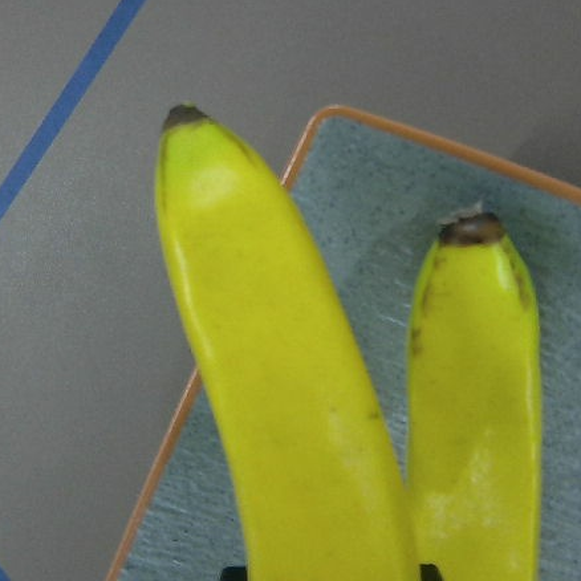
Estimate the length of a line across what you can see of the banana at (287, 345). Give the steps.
Physical size ≈ 3.4 cm
Opposite edges: (199, 369), (350, 329)
Size in the image = √((350 - 199)² + (369 - 329)²) = 156 px
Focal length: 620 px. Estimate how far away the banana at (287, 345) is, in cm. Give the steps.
Distance from the camera = focal length × physical size / size in the image = 620 × 3.4 / 156 = 13.5 cm
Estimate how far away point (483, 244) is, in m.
0.152
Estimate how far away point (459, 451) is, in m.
0.162
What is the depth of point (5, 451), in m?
0.299
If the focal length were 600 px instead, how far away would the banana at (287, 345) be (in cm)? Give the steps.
Distance from the camera = focal length × physical size / size in the image = 600 × 3.4 / 156 = 13.1 cm
